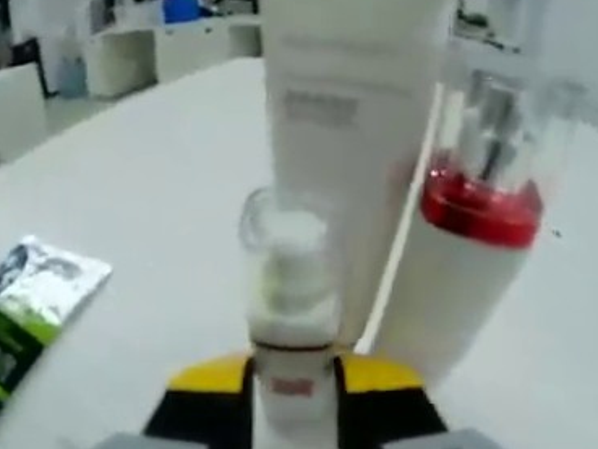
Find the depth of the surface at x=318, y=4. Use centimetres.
7.9 centimeters
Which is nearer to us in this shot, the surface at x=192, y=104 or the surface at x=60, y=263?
The surface at x=60, y=263
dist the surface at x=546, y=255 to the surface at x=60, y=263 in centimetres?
43.1 centimeters
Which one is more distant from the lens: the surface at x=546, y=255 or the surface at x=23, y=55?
The surface at x=23, y=55
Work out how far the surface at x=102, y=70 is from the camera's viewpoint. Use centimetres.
284.3 centimeters
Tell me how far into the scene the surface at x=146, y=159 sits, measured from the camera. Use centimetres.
38.0 centimeters
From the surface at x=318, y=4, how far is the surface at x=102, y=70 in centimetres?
375.8 centimeters
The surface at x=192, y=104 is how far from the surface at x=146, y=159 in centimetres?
21.1 centimeters
